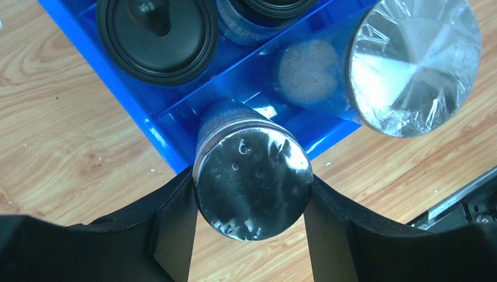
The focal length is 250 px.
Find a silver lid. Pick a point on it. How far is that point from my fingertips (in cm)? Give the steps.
Where the fingertips would meet: pixel (251, 175), depth ≈ 14.9 cm
Silver lid: pixel (252, 179), depth ≈ 11.5 cm
Forward = object depth − fingertip depth = 11.5 − 14.9 = -3.4 cm
Right of the fingertips ≈ 0.1 cm
Down from the fingertips ≈ -0.2 cm
Distance = √(forward² + right² + down²) = √((-3.4)² + 0.1² + (-0.2)²) = 3.4 cm
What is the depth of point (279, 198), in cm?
11.8
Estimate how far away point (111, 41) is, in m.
0.128
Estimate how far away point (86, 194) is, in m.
0.252
